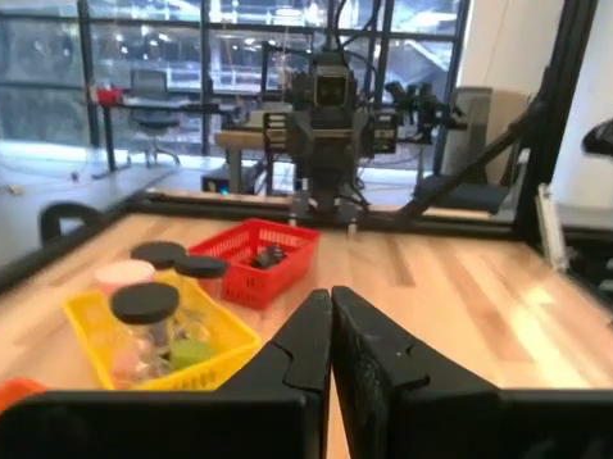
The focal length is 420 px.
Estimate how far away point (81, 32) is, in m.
4.33
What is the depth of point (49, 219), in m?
0.66
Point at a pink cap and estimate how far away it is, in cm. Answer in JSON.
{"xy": [126, 273], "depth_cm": 31.8}
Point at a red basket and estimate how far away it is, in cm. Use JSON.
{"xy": [254, 286], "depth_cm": 45.9}
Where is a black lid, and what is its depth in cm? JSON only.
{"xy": [142, 301], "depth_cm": 28.1}
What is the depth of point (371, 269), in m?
0.59
